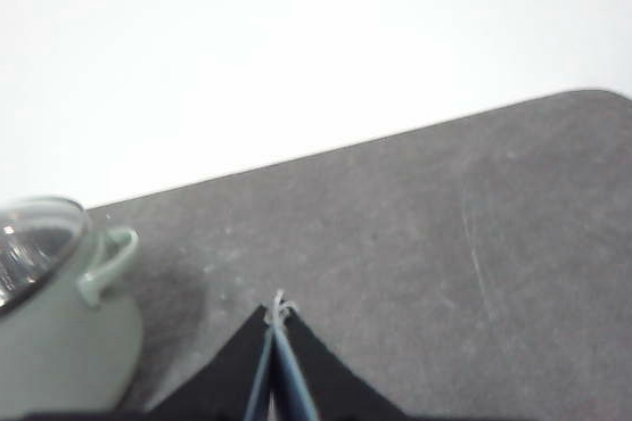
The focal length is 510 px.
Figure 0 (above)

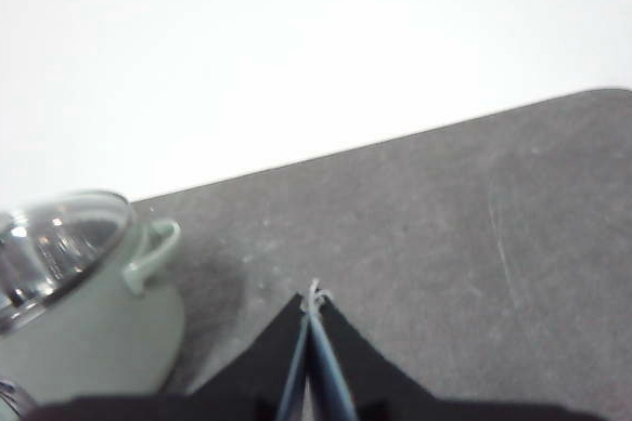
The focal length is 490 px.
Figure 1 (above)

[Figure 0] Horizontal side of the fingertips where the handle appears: left
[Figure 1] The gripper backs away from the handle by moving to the right.
